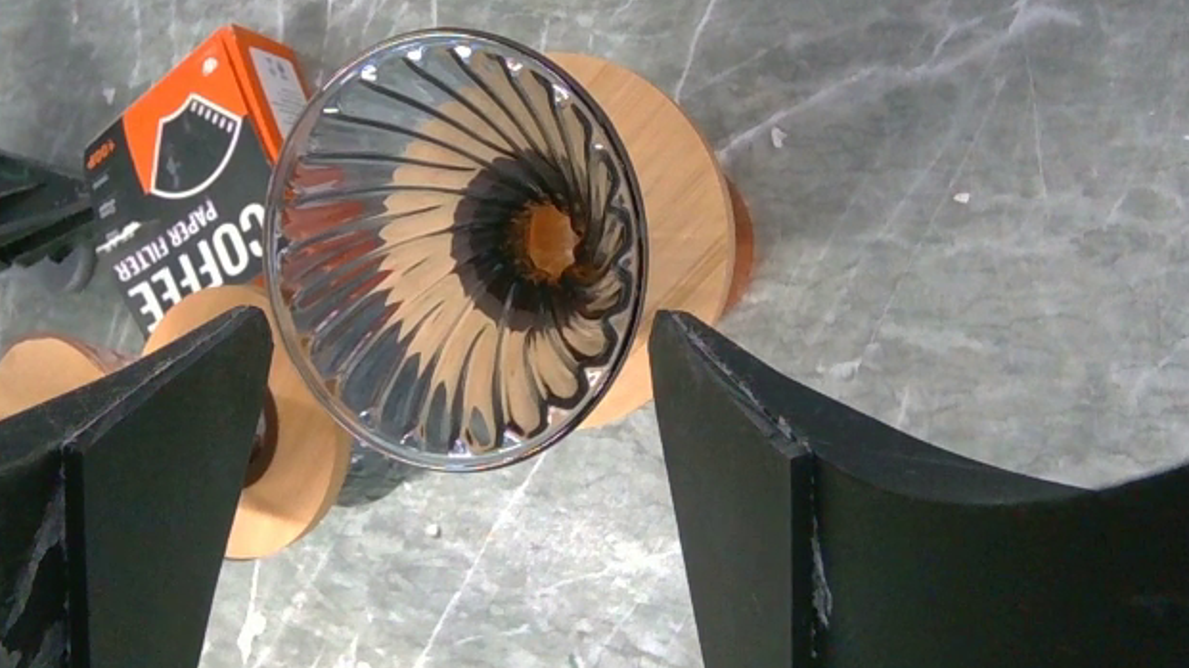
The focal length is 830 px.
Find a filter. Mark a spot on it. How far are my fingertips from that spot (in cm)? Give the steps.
Where the fingertips would meet: at (459, 326), depth ≈ 14.9 cm
Filter: at (456, 224), depth ≈ 25.8 cm
Forward = object depth - fingertip depth = 25.8 - 14.9 = 10.9 cm
Right of the fingertips ≈ -0.5 cm
Down from the fingertips ≈ -1.8 cm
Straight-line distance = √(forward² + right² + down²) = √(10.9² + (-0.5)² + (-1.8)²) = 11.1 cm
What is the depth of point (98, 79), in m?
0.571
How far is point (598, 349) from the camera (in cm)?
19.5
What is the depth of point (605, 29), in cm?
40.5
